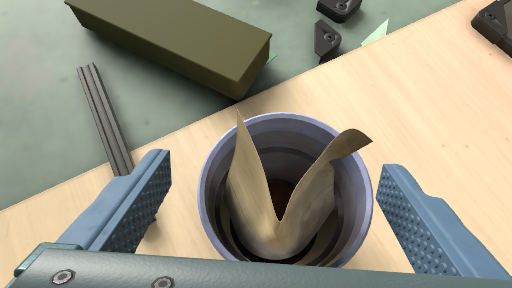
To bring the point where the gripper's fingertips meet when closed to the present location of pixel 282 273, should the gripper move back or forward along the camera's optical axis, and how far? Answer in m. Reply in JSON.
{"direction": "back", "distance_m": 0.091}

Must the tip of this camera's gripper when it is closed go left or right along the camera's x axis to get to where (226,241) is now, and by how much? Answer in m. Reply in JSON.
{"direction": "left", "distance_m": 0.028}

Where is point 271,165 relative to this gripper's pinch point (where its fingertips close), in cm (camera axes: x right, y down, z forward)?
(0.3, 0.2, 9.3)

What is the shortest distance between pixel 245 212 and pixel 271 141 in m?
0.06

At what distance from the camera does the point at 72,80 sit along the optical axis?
0.33 metres

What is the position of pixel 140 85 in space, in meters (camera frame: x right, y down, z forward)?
(-0.116, -0.059, 0.332)

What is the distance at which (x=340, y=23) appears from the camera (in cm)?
36.6

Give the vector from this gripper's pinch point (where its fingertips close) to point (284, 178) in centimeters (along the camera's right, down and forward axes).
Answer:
(1.5, 1.4, 11.6)

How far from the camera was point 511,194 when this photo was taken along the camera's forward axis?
284 millimetres

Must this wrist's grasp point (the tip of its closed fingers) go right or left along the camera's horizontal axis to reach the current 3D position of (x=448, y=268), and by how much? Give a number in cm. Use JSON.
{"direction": "right", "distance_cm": 4.9}

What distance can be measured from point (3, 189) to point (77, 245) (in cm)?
26.4

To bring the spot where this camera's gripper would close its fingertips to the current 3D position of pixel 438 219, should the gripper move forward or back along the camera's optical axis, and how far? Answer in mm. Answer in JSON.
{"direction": "back", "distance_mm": 47}

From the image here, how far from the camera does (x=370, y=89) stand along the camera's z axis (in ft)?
1.06

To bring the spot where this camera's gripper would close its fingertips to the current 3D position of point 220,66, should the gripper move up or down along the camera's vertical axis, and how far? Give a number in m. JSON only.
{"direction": "up", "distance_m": 0.083}

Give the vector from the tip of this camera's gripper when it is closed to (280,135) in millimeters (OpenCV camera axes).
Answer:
(7, -20, 53)

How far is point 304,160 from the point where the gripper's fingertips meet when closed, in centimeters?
7.6

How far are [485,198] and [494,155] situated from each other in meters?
0.04

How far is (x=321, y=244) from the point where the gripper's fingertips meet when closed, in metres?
0.10

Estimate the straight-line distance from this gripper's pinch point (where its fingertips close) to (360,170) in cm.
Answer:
5.3

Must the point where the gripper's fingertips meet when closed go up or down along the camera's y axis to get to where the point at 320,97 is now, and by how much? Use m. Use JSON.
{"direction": "up", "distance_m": 0.060}
